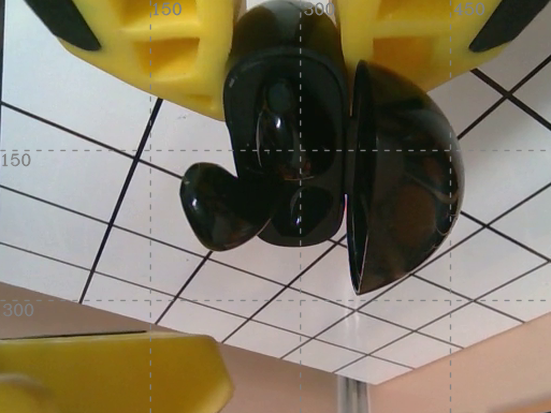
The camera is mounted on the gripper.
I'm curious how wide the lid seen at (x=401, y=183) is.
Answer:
About 21 millimetres.
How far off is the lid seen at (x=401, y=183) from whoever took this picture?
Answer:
About 61 millimetres.
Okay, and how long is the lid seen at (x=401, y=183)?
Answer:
About 34 millimetres.
